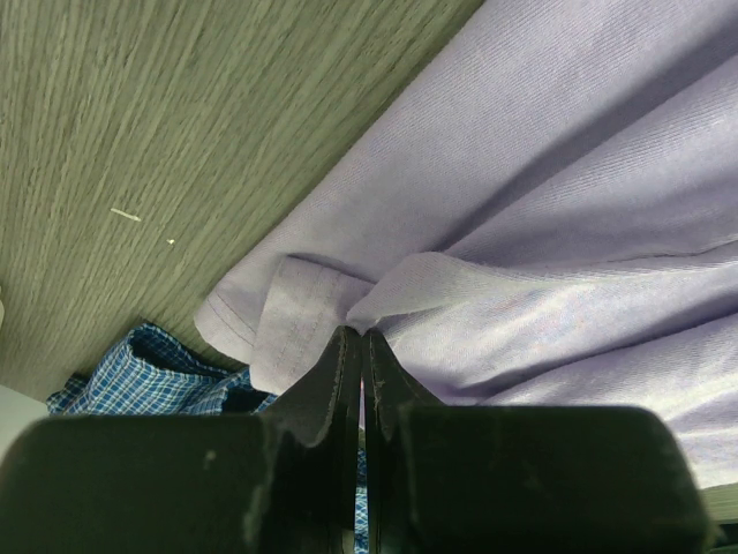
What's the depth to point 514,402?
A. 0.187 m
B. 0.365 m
A

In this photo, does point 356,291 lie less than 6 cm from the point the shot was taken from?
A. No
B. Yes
A

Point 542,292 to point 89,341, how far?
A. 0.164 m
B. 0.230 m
B

